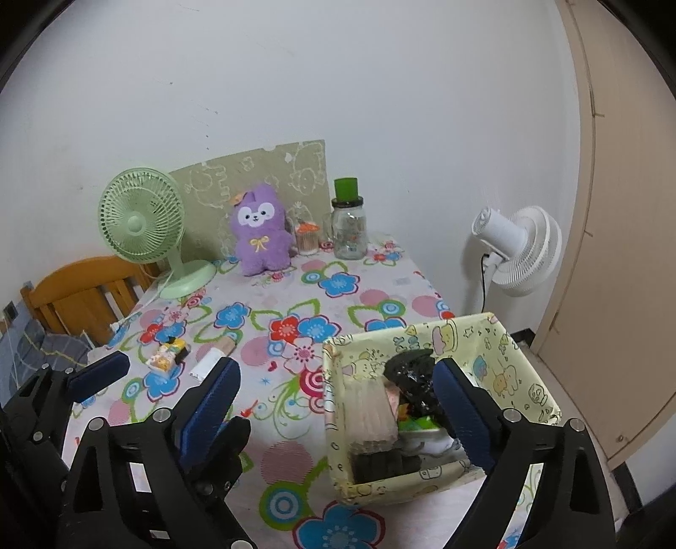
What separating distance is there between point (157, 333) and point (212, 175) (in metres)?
0.42

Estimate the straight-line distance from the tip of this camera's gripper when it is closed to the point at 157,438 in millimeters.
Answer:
93

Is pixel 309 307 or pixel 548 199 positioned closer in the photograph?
pixel 309 307

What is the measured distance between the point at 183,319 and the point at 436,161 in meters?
0.76

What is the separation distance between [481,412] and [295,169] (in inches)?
26.37

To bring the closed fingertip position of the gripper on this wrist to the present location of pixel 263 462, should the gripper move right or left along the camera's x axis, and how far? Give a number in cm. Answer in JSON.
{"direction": "left", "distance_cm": 8.1}

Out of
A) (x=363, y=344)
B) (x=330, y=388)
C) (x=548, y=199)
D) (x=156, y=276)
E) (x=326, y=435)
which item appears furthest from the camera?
(x=548, y=199)

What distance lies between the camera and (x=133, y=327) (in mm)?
454

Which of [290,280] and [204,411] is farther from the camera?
[290,280]

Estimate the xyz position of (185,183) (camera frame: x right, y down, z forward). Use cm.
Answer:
(-40.8, -28.9, 58.0)

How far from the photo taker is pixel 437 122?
584mm

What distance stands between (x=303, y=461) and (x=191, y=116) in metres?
0.76

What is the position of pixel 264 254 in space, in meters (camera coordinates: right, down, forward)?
(-0.164, -0.080, 0.577)

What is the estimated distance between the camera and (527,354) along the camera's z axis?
44.00 inches

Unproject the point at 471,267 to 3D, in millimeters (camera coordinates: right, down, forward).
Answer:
(493, -82, 857)

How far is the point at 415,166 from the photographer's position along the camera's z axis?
2.140 feet

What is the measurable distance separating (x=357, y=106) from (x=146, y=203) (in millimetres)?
546

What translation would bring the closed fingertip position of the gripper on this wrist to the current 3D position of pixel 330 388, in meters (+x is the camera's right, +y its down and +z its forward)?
(-0.006, 0.045, 0.076)

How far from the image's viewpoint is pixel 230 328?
43.8 cm

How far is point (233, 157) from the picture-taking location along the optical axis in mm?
573

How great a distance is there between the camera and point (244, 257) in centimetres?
57.9

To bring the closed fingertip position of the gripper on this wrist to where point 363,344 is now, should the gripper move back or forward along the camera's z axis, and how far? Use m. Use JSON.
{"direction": "forward", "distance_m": 0.129}

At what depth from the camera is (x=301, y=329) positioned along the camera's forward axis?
0.42 m

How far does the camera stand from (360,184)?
664 mm

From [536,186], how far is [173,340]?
3.900 ft

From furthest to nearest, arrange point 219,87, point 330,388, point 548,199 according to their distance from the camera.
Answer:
1. point 548,199
2. point 219,87
3. point 330,388

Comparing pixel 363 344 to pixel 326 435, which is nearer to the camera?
pixel 326 435
